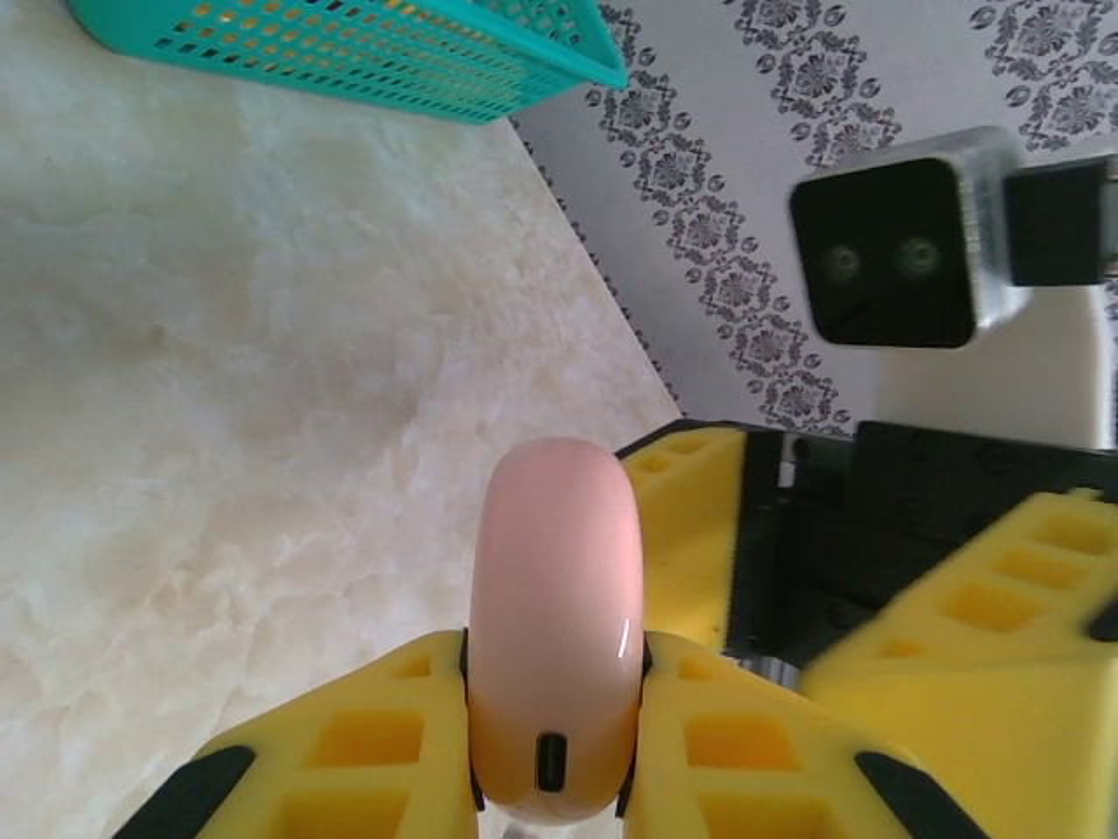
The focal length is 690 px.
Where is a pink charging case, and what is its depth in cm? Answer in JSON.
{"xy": [556, 595], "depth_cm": 7.5}
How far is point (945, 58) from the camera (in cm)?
49.1
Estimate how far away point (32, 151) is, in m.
0.233
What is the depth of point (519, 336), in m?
0.435
